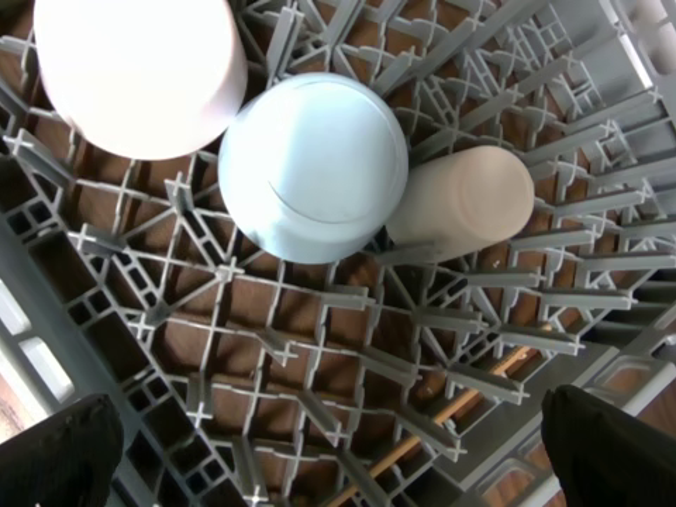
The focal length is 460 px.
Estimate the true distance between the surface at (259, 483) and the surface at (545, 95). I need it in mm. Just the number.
380
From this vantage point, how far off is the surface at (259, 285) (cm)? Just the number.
32.7
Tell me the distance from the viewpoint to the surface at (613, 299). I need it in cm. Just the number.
36.4
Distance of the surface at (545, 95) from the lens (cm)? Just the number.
40.3
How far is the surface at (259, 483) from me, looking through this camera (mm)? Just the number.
253
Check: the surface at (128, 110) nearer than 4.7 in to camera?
No.
